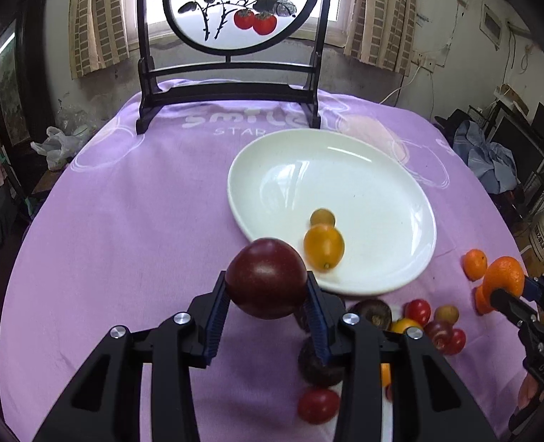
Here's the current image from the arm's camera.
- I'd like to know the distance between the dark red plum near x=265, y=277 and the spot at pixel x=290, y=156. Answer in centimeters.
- 23.3 cm.
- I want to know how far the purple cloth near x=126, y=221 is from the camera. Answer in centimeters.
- 21.1 cm.
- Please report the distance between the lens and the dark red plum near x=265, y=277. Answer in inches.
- 3.6 in.
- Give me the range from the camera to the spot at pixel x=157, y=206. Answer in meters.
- 0.229 m.
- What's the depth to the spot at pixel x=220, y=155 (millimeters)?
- 295 mm.
